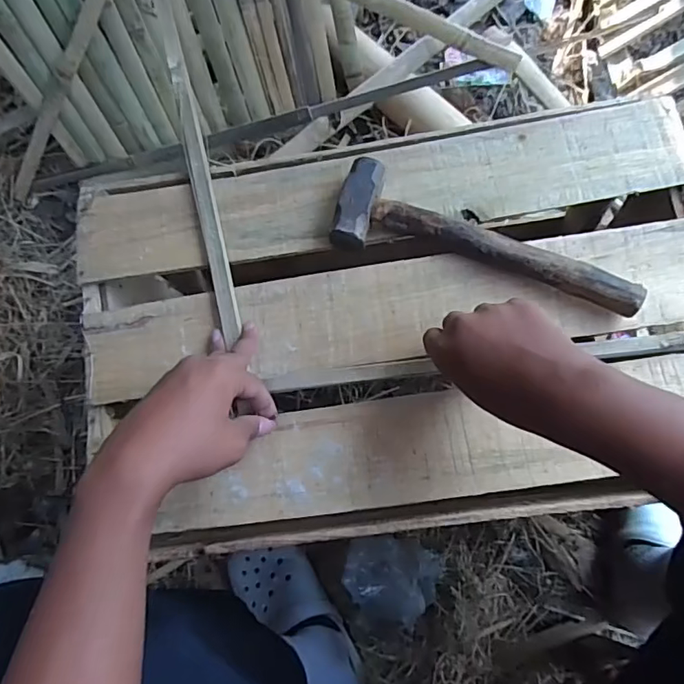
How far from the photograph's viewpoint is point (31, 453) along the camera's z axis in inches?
31.12

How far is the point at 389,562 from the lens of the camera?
650mm

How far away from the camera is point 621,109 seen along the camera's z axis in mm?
483

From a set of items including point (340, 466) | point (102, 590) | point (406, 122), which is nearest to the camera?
point (102, 590)

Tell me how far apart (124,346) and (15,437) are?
44.4 cm

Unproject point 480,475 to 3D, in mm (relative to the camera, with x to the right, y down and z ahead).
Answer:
(117, 113, 432)

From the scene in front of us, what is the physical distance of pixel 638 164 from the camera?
0.467 meters

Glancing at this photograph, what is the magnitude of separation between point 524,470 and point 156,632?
1.197ft

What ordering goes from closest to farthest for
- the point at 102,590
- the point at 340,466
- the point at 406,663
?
1. the point at 102,590
2. the point at 340,466
3. the point at 406,663

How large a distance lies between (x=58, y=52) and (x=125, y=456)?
2.072 ft

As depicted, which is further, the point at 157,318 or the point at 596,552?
the point at 596,552

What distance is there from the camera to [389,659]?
2.354 feet

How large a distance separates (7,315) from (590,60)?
1.008 metres

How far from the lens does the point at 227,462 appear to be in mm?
372

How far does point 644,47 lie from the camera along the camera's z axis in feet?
2.783

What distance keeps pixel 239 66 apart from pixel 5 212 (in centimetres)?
46.1

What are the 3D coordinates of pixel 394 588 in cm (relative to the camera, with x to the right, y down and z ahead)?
(6.5, 30.6, 63.6)

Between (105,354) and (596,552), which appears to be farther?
(596,552)

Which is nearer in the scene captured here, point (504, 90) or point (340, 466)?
point (340, 466)

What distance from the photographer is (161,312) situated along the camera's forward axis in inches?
19.31

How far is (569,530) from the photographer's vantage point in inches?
28.81

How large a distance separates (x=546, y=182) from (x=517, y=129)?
6.5cm

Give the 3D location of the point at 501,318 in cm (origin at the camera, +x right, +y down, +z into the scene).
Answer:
(10.9, -1.6, 34.9)
